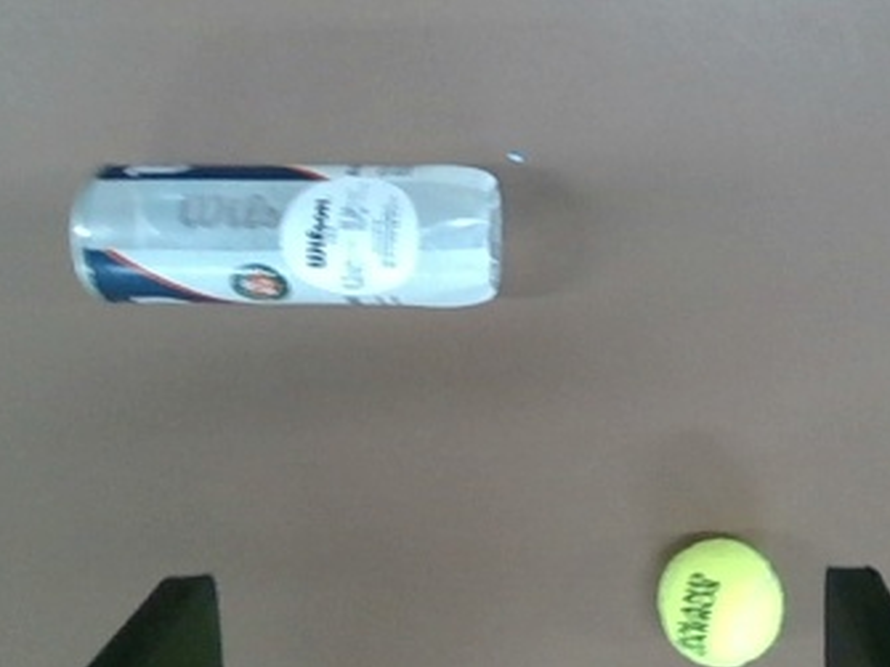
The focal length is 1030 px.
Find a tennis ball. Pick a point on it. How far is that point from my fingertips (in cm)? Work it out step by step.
Where the fingertips would meet: pixel (523, 588), depth ≈ 16.4 cm
Tennis ball: pixel (721, 601), depth ≈ 55.3 cm
Ahead = object depth − fingertip depth = 55.3 − 16.4 = 38.9 cm
Right of the fingertips ≈ 8.1 cm
Down from the fingertips ≈ 14.9 cm
Total distance = √(ahead² + right² + down²) = √(38.9² + 8.1² + 14.9²) = 42.4 cm
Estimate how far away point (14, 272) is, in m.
0.595
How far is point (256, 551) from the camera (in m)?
0.618
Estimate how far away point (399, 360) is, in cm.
59.8
